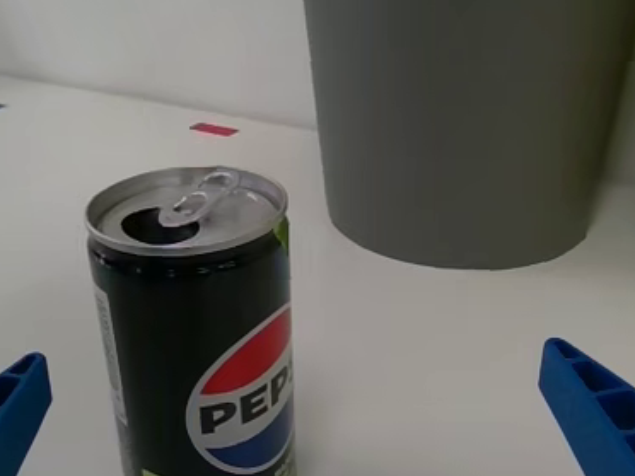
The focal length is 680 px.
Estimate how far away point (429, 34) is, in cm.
30.0
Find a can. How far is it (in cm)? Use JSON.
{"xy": [192, 294], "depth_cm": 15.5}
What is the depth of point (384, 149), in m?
0.336
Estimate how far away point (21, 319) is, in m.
0.311
